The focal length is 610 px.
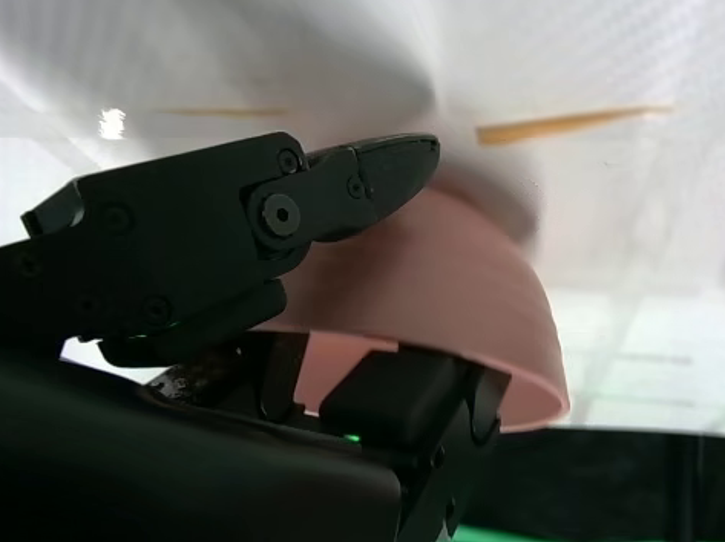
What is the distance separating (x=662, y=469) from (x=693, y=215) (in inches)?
24.08

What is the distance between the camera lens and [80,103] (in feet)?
0.513

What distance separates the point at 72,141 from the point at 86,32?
0.160ft

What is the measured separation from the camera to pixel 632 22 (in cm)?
10.4

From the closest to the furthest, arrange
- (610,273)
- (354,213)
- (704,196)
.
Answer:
(354,213), (704,196), (610,273)

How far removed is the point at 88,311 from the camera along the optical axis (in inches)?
2.92

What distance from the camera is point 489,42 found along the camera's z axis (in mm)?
115

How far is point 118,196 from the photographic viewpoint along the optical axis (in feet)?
0.250

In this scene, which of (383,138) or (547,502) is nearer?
(383,138)

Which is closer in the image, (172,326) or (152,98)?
(172,326)

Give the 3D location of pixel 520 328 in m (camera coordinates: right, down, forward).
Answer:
(0.036, 0.013, 0.136)

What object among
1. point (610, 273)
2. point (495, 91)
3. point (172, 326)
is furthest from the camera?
point (610, 273)

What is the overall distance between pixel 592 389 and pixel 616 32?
0.265 metres

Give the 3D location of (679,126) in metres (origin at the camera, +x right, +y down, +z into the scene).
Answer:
(0.068, -0.031, 0.126)

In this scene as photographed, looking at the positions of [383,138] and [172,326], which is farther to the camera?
[383,138]

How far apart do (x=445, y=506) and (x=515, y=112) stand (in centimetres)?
8.5

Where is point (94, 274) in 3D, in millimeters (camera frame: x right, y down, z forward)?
(-32, 1, 74)

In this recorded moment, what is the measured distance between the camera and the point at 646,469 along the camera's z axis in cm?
66.6

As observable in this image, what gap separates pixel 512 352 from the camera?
129mm

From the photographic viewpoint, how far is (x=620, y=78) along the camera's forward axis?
0.383 ft

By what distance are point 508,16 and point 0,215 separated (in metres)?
0.200

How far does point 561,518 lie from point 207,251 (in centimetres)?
71.9

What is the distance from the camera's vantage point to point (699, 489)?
635mm
